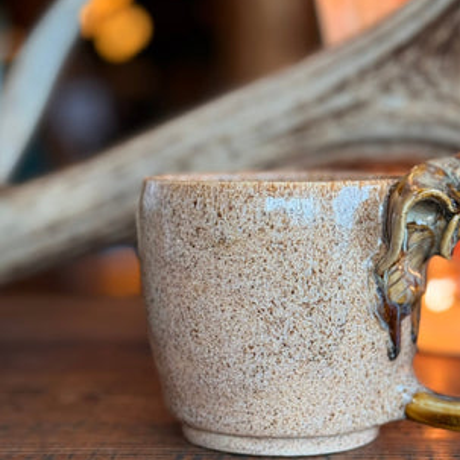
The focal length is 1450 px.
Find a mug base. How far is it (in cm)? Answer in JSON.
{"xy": [278, 442], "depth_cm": 43.5}
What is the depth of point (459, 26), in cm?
54.7
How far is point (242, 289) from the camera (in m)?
0.42
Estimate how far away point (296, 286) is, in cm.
42.2
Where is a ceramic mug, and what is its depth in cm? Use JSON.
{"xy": [321, 304], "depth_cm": 42.3}
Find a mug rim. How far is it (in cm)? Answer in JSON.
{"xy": [274, 178], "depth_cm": 49.7}
